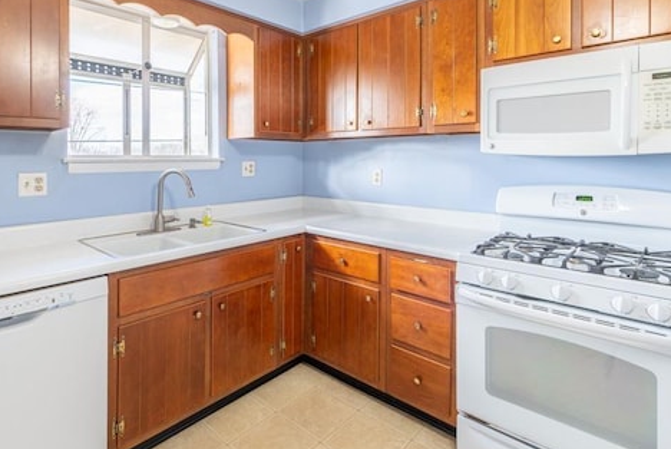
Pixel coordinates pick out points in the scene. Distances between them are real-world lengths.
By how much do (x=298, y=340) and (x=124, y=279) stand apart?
1285mm

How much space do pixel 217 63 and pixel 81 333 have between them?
6.32 ft

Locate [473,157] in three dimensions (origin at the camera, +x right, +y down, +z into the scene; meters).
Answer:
(0.78, -0.38, 2.59)

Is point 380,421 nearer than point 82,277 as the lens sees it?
No

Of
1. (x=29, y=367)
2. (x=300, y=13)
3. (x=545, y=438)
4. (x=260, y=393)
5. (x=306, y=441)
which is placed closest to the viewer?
(x=29, y=367)

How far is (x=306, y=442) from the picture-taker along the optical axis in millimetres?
2057

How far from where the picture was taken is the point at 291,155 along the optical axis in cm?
339

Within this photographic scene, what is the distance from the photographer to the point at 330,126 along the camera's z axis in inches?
117

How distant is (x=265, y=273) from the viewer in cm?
244

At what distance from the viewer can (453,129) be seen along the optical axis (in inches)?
93.3

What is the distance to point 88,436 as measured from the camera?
1.63m

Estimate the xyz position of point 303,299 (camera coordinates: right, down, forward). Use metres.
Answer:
(-0.21, 0.47, 2.72)

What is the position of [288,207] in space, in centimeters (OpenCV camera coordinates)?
(-37, -13, 338)

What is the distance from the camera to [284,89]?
117 inches

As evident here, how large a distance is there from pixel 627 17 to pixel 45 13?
234 cm

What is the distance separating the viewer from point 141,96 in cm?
252

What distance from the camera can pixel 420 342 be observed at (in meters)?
2.19

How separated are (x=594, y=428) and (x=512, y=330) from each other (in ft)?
1.36

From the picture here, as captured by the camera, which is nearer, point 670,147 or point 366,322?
point 670,147

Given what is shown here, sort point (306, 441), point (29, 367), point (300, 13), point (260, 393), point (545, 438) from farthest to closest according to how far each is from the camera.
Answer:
point (300, 13) → point (260, 393) → point (306, 441) → point (545, 438) → point (29, 367)

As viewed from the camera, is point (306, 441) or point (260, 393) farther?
point (260, 393)

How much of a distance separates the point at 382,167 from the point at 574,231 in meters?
1.25

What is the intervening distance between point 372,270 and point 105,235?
141cm
